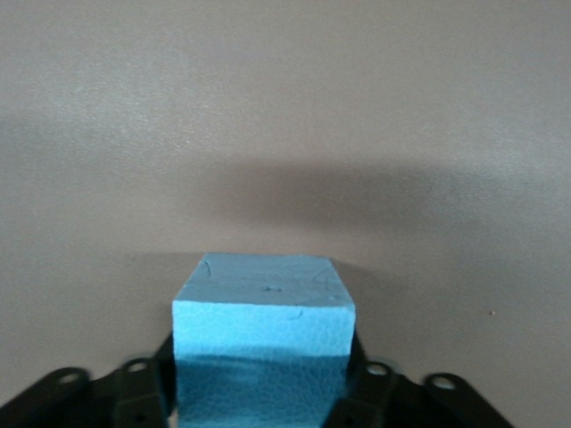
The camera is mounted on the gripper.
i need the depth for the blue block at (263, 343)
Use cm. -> 11.6
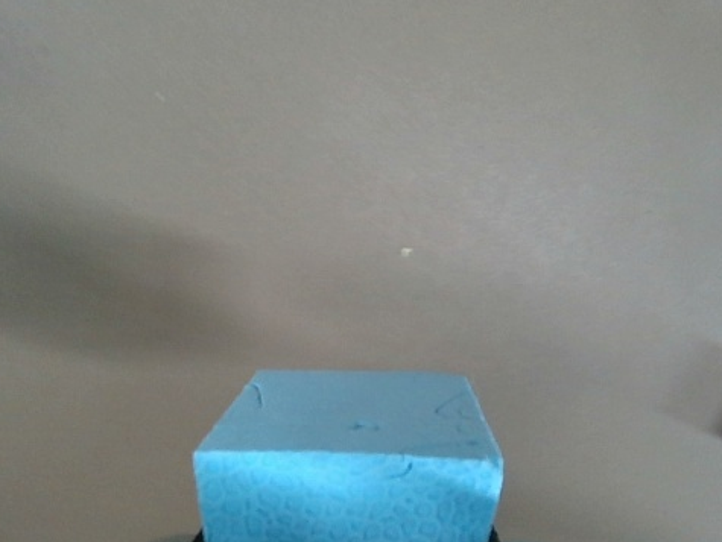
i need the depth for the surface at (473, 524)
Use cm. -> 11.2
